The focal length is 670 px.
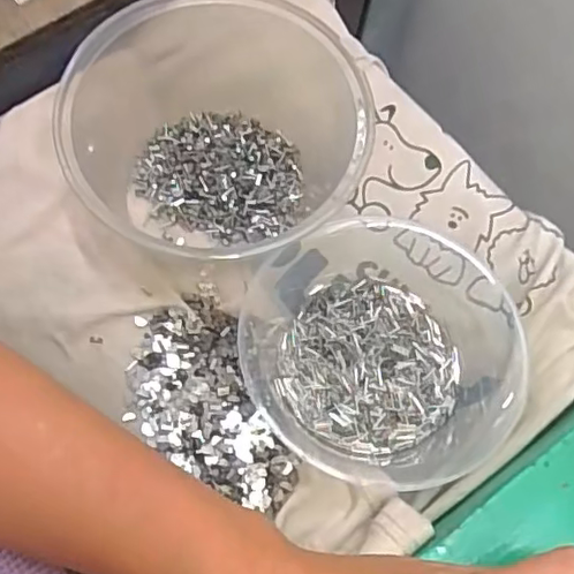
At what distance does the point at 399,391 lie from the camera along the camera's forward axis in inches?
12.96

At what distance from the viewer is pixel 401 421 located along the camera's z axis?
0.324 m

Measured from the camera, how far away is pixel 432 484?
31.1cm

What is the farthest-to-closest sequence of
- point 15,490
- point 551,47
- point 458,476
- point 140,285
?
1. point 551,47
2. point 140,285
3. point 458,476
4. point 15,490

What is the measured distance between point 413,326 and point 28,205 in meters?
0.214

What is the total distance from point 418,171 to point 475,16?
0.694 feet

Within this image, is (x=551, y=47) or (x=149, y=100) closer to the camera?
(x=149, y=100)

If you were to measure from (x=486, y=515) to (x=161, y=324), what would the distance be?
0.170 meters

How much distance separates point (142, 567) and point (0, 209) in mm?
221

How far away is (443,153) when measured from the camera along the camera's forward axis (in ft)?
1.299

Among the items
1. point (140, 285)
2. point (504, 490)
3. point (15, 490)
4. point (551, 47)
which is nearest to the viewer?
point (15, 490)

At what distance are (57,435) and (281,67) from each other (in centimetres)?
22.5

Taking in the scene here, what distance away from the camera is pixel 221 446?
0.314 metres

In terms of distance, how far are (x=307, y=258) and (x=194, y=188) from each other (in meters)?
0.074

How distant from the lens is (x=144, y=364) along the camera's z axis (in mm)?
332

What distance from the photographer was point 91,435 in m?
0.244

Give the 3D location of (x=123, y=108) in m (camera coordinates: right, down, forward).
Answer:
(-0.091, -0.099, 0.365)

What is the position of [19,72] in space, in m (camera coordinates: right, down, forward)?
(-0.163, -0.131, 0.392)

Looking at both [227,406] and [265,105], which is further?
[265,105]

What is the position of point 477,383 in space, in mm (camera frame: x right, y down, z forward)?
(91, 47, 337)

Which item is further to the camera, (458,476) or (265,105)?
(265,105)

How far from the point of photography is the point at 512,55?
52.1 centimetres

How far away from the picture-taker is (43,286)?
343 mm
